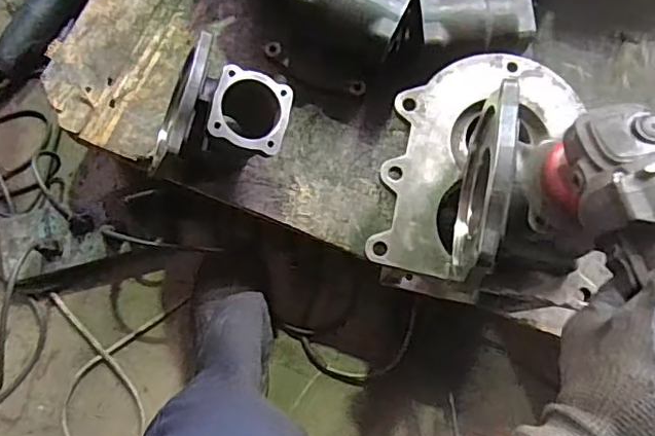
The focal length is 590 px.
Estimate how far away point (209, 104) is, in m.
0.574
